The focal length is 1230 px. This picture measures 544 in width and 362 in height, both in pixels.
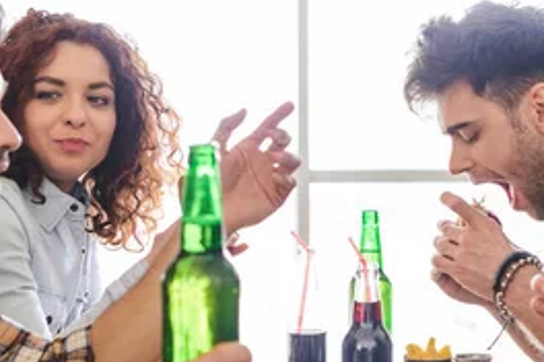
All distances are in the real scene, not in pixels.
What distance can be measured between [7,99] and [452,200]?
0.99m

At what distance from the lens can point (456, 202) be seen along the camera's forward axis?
7.19ft

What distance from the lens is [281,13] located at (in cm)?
394

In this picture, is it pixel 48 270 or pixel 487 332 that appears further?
pixel 487 332

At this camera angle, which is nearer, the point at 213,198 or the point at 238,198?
the point at 213,198

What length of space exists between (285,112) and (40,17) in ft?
2.63

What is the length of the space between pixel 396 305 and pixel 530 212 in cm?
158

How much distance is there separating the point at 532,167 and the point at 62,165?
96 centimetres

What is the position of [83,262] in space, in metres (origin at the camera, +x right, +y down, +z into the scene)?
(-0.40, 0.17, 2.62)

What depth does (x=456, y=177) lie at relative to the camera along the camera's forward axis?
392cm

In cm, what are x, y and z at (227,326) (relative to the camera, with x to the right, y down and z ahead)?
(-5, 15, 127)

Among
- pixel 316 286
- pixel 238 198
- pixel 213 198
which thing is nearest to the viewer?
pixel 213 198

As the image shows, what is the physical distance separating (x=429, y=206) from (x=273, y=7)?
82cm

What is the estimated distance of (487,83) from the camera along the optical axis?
2483 mm

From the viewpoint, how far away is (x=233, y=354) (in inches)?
44.0

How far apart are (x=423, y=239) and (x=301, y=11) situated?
842 millimetres

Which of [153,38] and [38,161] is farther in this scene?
[153,38]

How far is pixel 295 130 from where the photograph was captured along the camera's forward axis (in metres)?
3.89

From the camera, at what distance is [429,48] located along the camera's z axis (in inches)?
100

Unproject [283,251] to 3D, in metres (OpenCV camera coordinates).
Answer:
(0.04, 0.23, 3.97)

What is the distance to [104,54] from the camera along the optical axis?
2.67 meters

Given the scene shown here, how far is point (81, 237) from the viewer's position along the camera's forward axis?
8.66 ft

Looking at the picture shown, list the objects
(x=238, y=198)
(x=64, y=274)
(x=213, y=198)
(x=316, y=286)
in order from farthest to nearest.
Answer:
1. (x=316, y=286)
2. (x=64, y=274)
3. (x=238, y=198)
4. (x=213, y=198)
